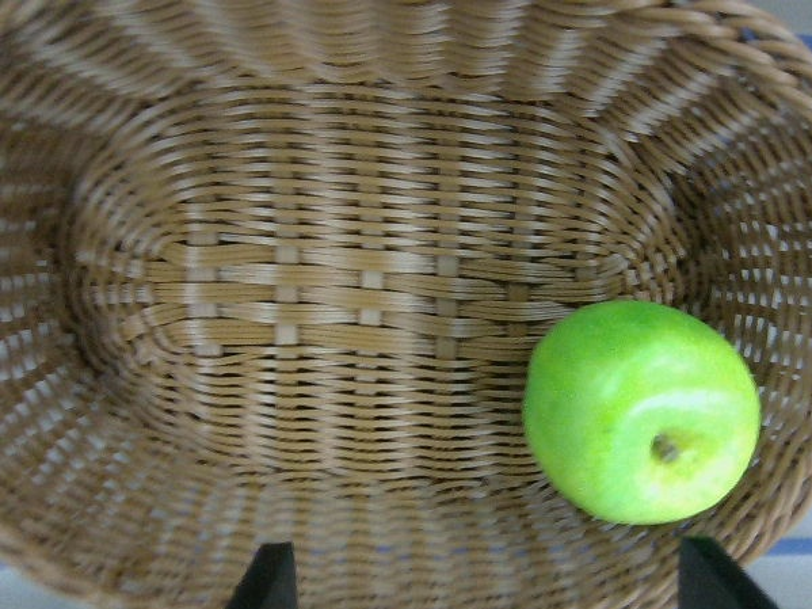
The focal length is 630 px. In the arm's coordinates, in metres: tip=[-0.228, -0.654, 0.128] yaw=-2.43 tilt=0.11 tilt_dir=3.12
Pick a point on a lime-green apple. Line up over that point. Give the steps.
Lime-green apple: pixel (643, 410)
Where the gripper would land: (440, 406)
Offset right in the picture ≈ 0.062 m
Offset up in the picture ≈ 0.018 m
Picture right, in the arm's axes = (cos(yaw), sin(yaw)) = (cos(-2.43), sin(-2.43)) = (-0.757, -0.653)
Picture up, in the arm's axes = (-sin(yaw), cos(yaw)) = (0.653, -0.757)
Move = offset right × picture right + offset up × picture up = 0.062 × (-0.757, -0.653) + 0.018 × (0.653, -0.757) = (-0.035, -0.054) m
Goal = tip + move = (-0.228, -0.654) + (-0.035, -0.054) = (-0.263, -0.708) m
Length of the move = √((-0.035)² + (-0.054)²) = 0.064 m
Lined up before the move (within 0.02 m)? 0.064 ≥ 0.02, so no
